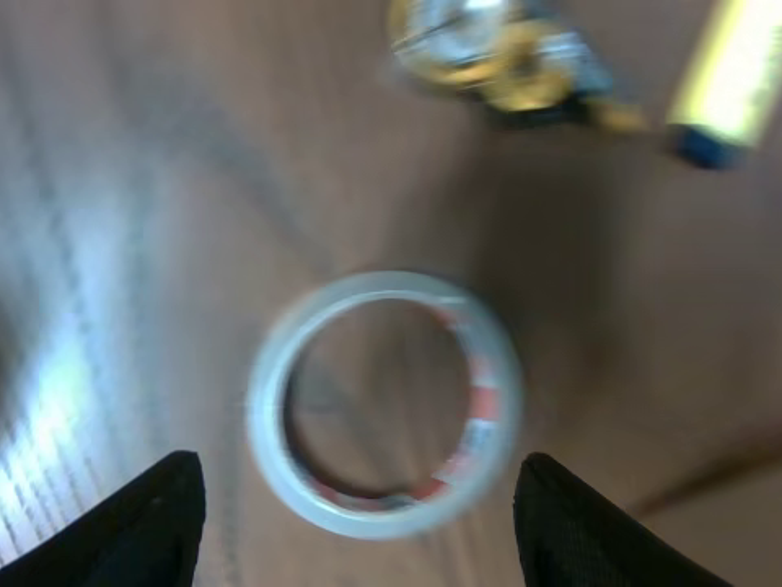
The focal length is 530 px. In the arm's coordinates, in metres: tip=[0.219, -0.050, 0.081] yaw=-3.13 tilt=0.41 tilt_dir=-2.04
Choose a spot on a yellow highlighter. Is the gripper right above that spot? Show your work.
Yellow highlighter: at (755, 35)
Where the gripper would land: (299, 363)
Gap right in the image ≈ 0.164 m
Gap up in the image ≈ 0.119 m
Image right, in the arm's axes = (cos(yaw), sin(yaw)) = (cos(-3.13), sin(-3.13)) = (-1.000, -0.012)
Image up, in the arm's axes = (-sin(yaw), cos(yaw)) = (0.012, -1.000)
Move = gap right × image right + gap up × image up = 0.164 × (-1.000, -0.012) + 0.119 × (0.012, -1.000) = (-0.163, -0.121) m
Goal = tip + move = (0.219, -0.050) + (-0.163, -0.121) = (0.056, -0.171) m
Distance to move = √((-0.163)² + (-0.121)²) = 0.203 m
Lined up (within 0.02 m)? 0.203 ≥ 0.02, so no
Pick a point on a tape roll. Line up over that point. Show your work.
Tape roll: at (393, 516)
Where the gripper would land: (299, 363)
Gap right in the image ≈ 0.032 m
Gap up in the image ≈ -0.053 m
Image right, in the arm's axes = (cos(yaw), sin(yaw)) = (cos(-3.13), sin(-3.13)) = (-1.000, -0.012)
Image up, in the arm's axes = (-sin(yaw), cos(yaw)) = (0.012, -1.000)
Move = gap right × image right + gap up × image up = 0.032 × (-1.000, -0.012) + (-0.053) × (0.012, -1.000) = (-0.033, 0.053) m
Goal = tip + move = (0.219, -0.050) + (-0.033, 0.053) = (0.186, 0.003) m
Distance to move = √((-0.033)² + 0.053²) = 0.062 m
Lined up already (within 0.02 m)? 0.062 ≥ 0.02, so no
